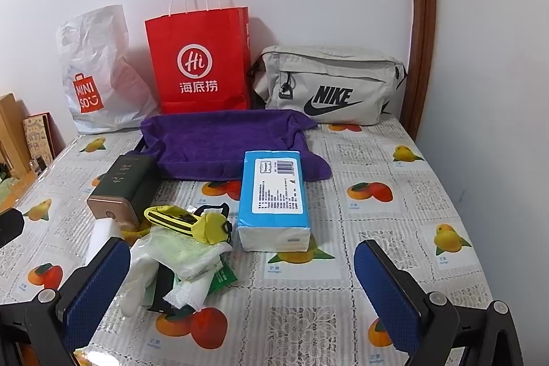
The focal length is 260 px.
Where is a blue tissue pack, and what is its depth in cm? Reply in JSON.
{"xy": [274, 199], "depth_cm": 34.0}
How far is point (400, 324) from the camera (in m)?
0.063
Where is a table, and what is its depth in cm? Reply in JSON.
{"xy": [387, 216], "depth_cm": 36.7}
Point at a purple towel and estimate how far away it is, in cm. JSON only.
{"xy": [224, 143], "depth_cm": 56.2}
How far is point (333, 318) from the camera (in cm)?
25.2
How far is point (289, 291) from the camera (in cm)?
28.8
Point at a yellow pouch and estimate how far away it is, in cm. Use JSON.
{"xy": [190, 222], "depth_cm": 30.5}
